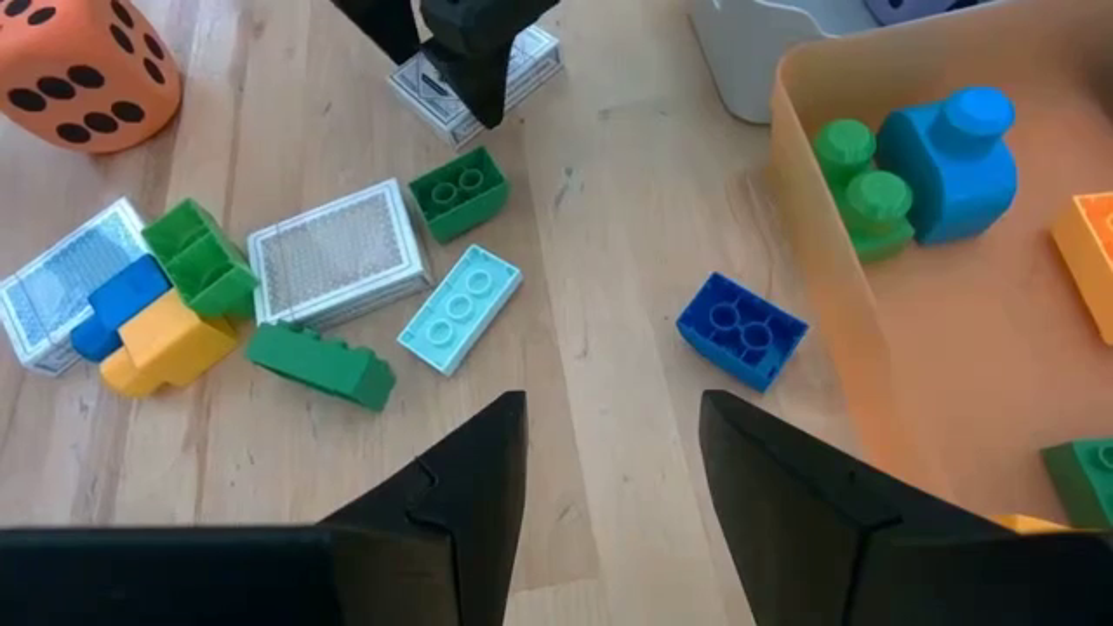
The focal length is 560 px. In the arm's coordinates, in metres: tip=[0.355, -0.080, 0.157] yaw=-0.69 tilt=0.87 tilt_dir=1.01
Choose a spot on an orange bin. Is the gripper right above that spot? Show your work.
Orange bin: pixel (971, 355)
Going straight down, the gripper lands at: (636, 526)
Offset right in the picture: about 0.152 m
Offset up in the picture: about 0.067 m
Picture right, in the arm's axes = (cos(yaw), sin(yaw)) = (cos(-0.69), sin(-0.69)) = (0.771, -0.637)
Picture up, in the arm's axes = (-sin(yaw), cos(yaw)) = (0.637, 0.771)
Move = offset right * picture right + offset up * picture up = 0.152 * (0.771, -0.637) + 0.067 * (0.637, 0.771) = (0.160, -0.045) m
Goal = tip + move = (0.355, -0.080) + (0.160, -0.045) = (0.515, -0.125) m
Length of the move = sqrt(0.160^2 + (-0.045)^2) = 0.166 m
Lined up (within 0.02 m)? 0.166 >= 0.02, so no
